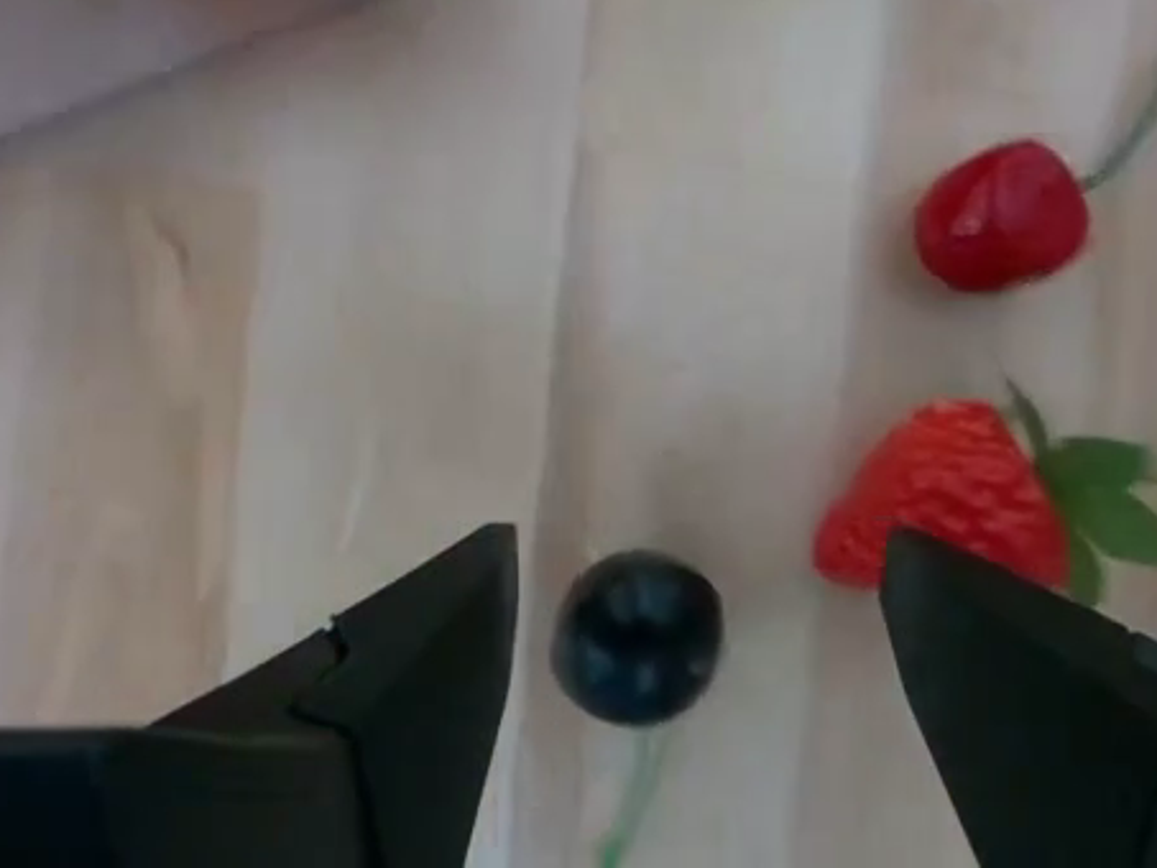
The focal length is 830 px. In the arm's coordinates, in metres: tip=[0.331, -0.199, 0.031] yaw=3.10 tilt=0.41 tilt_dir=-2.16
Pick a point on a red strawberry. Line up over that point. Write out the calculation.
Red strawberry: pixel (946, 483)
Going straight down, the gripper lands at: (668, 541)
Error right in the picture ≈ 0.033 m
Error up in the picture ≈ 0.010 m
Picture right, in the arm's axes = (cos(yaw), sin(yaw)) = (cos(3.10), sin(3.10)) = (-0.999, 0.042)
Picture up, in the arm's axes = (-sin(yaw), cos(yaw)) = (-0.042, -0.999)
Move = error right × picture right + error up × picture up = 0.033 × (-0.999, 0.042) + 0.010 × (-0.042, -0.999) = (-0.033, -0.009) m
Target = tip + move = (0.331, -0.199) + (-0.033, -0.009) = (0.298, -0.208) m
Distance to move = √((-0.033)² + (-0.009)²) = 0.034 m
Lined up already (within 0.02 m)? 0.034 ≥ 0.02, so no
